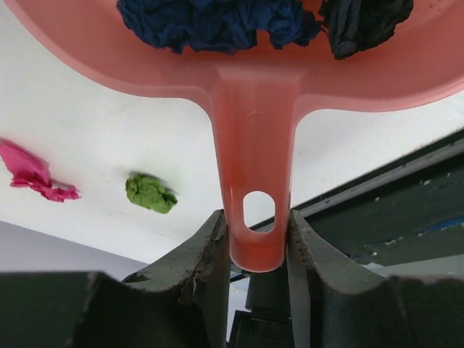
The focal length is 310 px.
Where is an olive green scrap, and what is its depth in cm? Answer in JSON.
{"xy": [150, 193], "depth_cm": 25.2}
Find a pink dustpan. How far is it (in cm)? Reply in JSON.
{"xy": [253, 123], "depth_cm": 10.5}
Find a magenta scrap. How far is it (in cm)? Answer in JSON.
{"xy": [28, 172], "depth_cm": 27.9}
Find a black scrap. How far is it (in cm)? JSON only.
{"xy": [365, 22], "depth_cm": 8.8}
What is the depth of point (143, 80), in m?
0.099
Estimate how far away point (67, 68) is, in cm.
16.2
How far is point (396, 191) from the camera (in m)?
0.224
